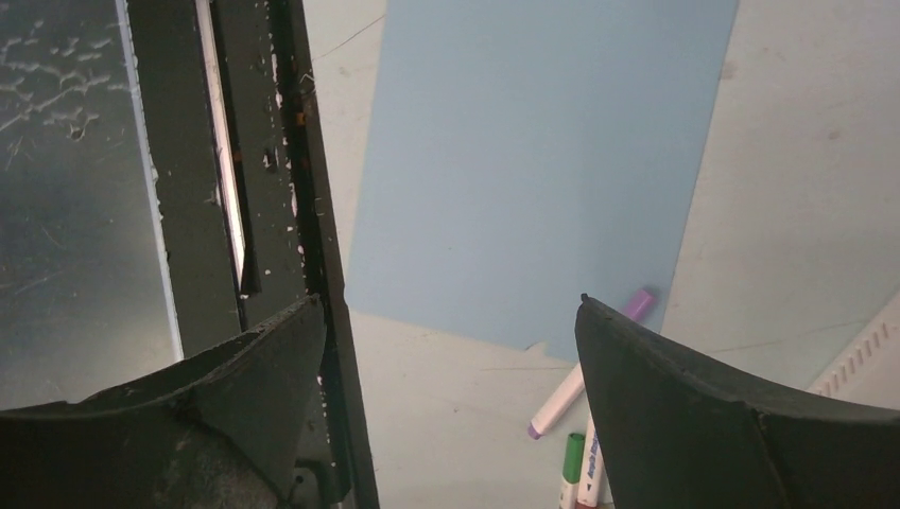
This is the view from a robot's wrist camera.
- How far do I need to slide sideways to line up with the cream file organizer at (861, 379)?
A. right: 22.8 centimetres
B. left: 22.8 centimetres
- A. right: 22.8 centimetres
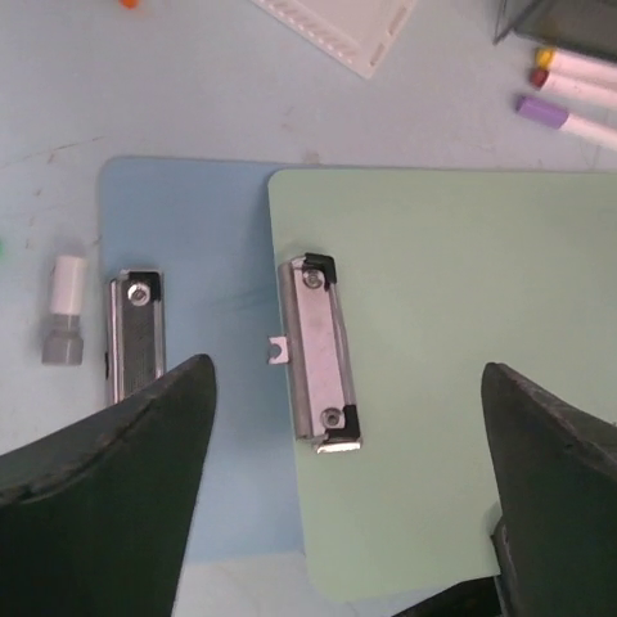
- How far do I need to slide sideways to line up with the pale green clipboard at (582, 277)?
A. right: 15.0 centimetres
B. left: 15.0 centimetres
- A. right: 15.0 centimetres
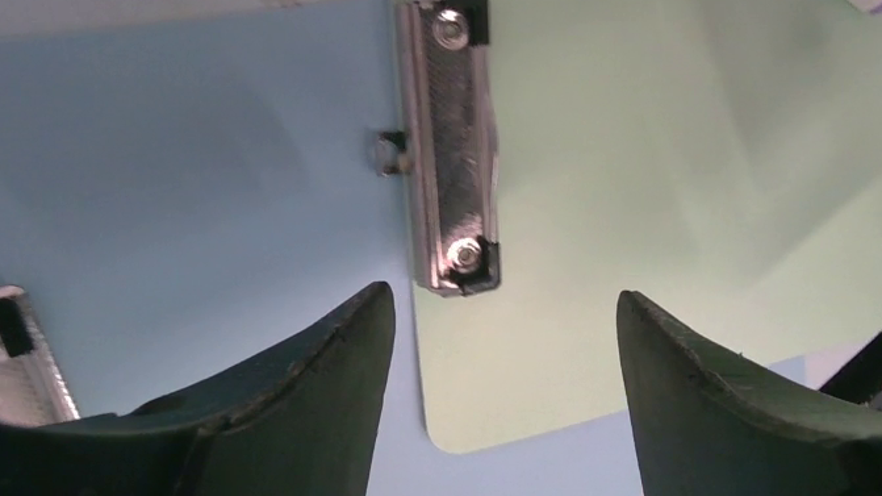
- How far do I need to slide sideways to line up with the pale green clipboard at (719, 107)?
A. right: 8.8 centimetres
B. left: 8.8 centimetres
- A. right: 8.8 centimetres
